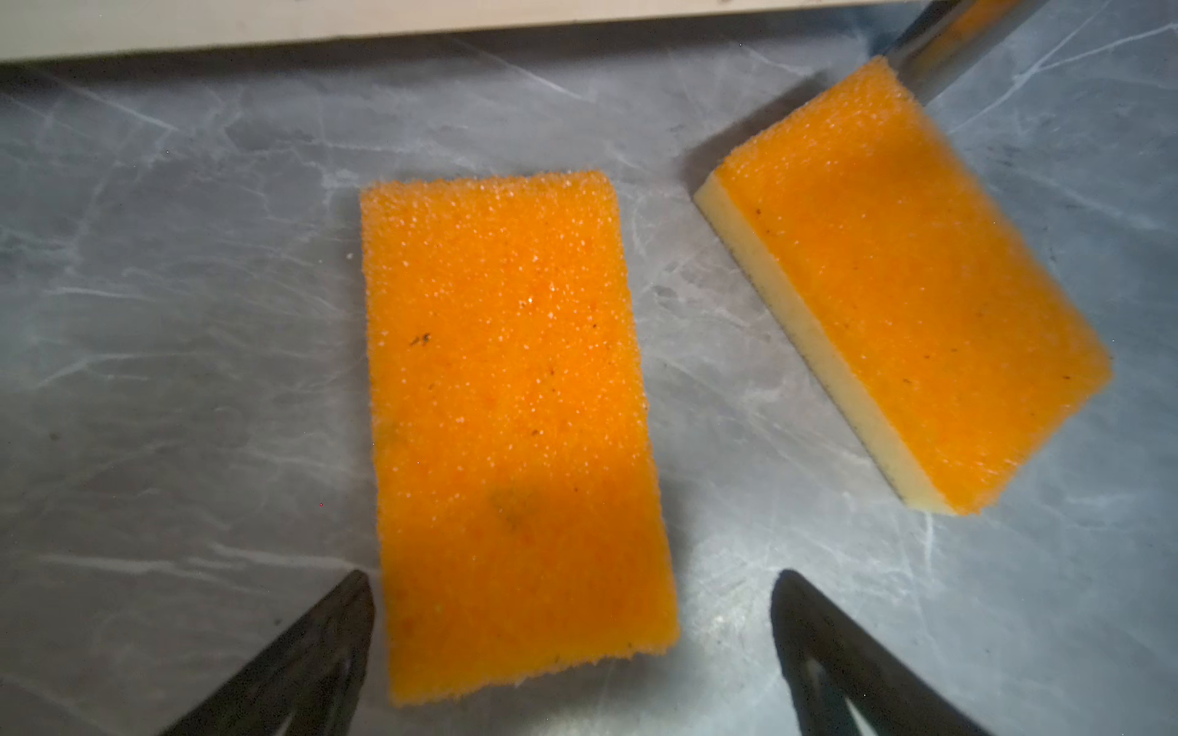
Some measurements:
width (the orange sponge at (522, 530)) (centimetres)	6.6
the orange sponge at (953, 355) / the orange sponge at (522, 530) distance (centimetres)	12.9
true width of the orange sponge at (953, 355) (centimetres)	7.2
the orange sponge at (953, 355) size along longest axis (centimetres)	11.4
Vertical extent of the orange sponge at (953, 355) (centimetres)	2.1
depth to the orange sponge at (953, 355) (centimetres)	11.8
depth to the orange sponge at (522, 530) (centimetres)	9.8
